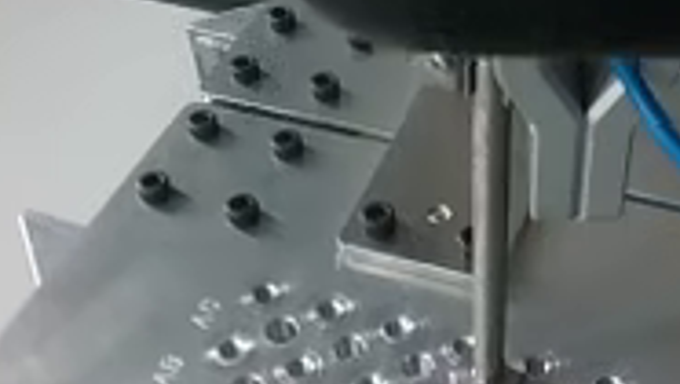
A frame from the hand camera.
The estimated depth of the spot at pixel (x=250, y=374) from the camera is 30.4 cm.
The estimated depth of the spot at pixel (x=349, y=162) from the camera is 35.6 cm.
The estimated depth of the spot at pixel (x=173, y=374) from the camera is 30.6 cm.
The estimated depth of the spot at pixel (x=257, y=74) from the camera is 38.9 cm.
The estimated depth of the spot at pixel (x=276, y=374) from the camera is 30.3 cm.
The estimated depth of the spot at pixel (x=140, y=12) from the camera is 159.5 cm.
